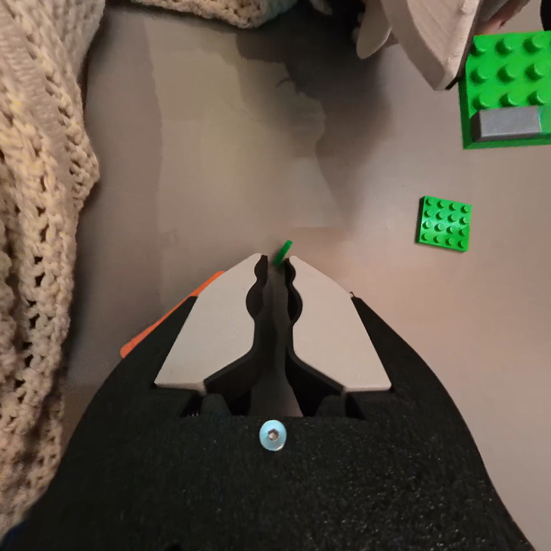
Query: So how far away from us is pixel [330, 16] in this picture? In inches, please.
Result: I'd say 6.7 in.
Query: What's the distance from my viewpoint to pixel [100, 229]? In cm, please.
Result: Somewhere near 14.5 cm.
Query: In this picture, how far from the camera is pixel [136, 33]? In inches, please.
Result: Roughly 6.4 in.
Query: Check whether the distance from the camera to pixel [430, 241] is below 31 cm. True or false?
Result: True
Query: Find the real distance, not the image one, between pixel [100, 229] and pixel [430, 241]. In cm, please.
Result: It comes to 21.1 cm.
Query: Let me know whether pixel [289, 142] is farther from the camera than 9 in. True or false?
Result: False
